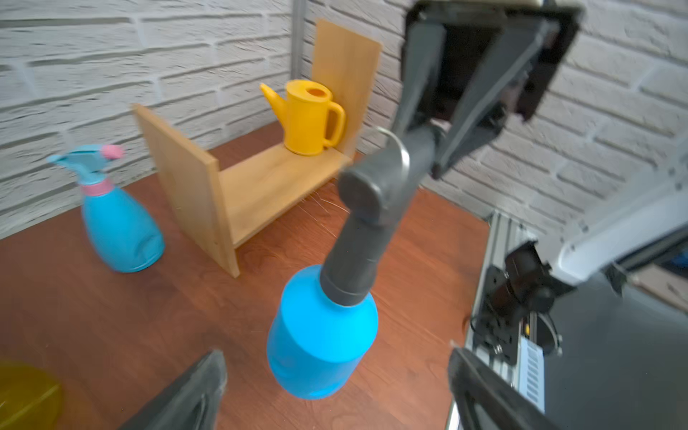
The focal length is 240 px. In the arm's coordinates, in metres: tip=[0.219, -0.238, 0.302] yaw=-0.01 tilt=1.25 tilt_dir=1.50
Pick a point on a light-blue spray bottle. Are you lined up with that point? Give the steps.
Light-blue spray bottle: at (125, 235)
Going straight down, the gripper lands: below the picture
Gap right in the picture ≈ -0.275 m
Gap up in the picture ≈ 0.202 m
Picture right, in the arm's axes = (cos(yaw), sin(yaw)) = (cos(-0.01), sin(-0.01)) = (1.000, -0.010)
Picture up, in the arm's axes = (-sin(yaw), cos(yaw)) = (0.010, 1.000)
Move = gap right × picture right + gap up × picture up = -0.275 × (1.000, -0.010) + 0.202 × (0.010, 1.000) = (-0.273, 0.205) m
Goal = tip + move = (0.219, -0.238) + (-0.273, 0.205) = (-0.054, -0.033) m
Length of the move = √((-0.273)² + 0.205²) = 0.341 m
Lined up (within 0.02 m)? 0.341 ≥ 0.02, so no
